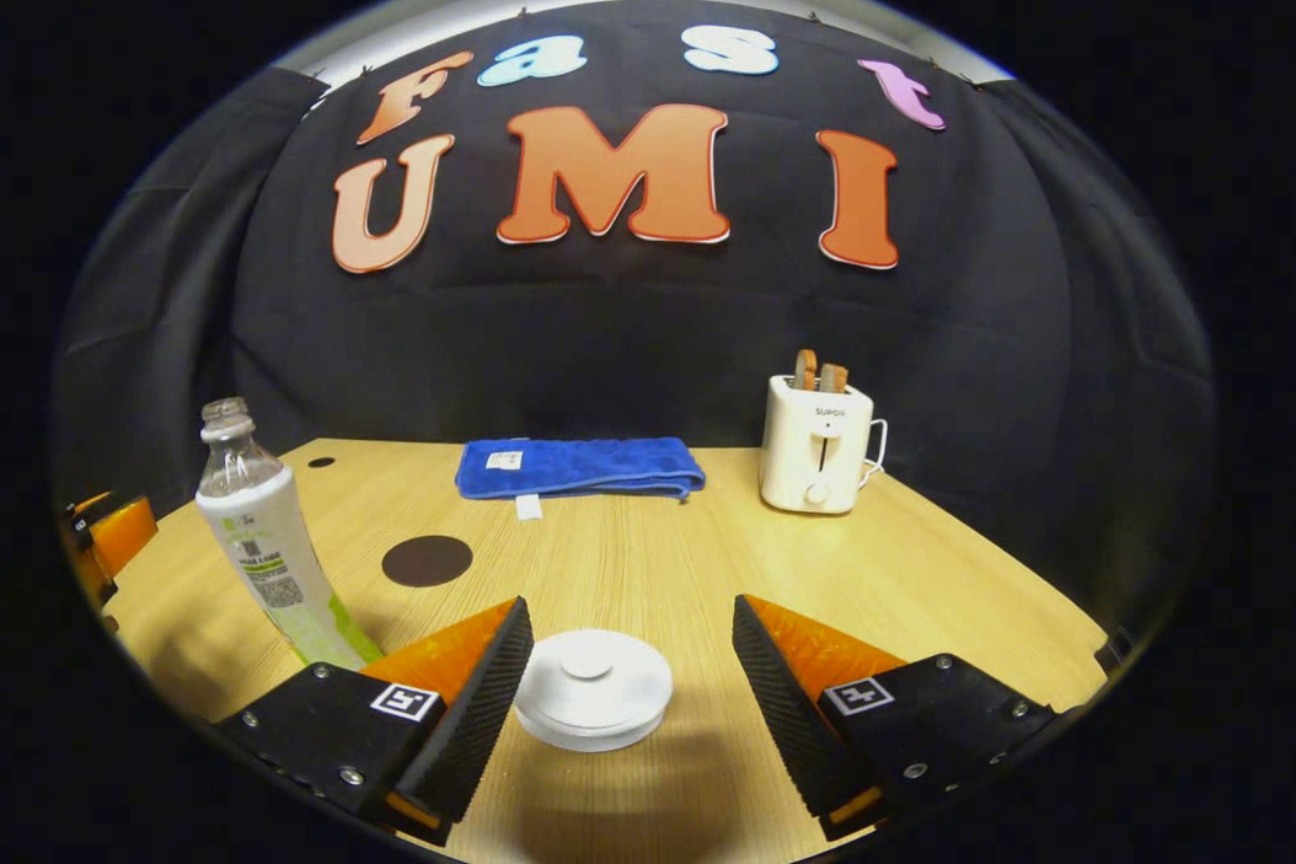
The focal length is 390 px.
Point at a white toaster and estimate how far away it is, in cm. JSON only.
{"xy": [818, 444], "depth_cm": 42.0}
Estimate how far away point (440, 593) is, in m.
0.282
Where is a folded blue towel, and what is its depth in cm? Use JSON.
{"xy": [573, 468], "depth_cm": 53.5}
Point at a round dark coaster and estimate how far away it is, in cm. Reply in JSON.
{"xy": [427, 559], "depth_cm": 32.8}
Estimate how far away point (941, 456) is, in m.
0.599
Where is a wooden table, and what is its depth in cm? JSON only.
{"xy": [635, 569], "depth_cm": 34.3}
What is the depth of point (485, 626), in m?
0.118
